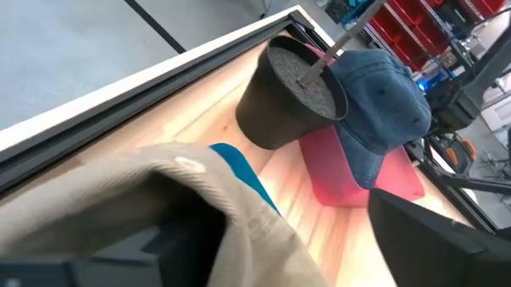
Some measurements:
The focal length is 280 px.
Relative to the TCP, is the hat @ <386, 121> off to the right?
Yes.
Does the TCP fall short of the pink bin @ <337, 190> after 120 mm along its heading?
Yes.
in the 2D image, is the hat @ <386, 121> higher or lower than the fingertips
Higher.
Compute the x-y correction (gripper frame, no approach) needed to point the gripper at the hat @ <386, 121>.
Right: 141 mm and down: 27 mm.
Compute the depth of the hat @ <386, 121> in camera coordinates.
367 mm.
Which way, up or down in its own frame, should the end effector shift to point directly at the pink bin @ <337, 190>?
Down.
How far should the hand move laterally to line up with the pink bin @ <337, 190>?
Right: 68 mm.
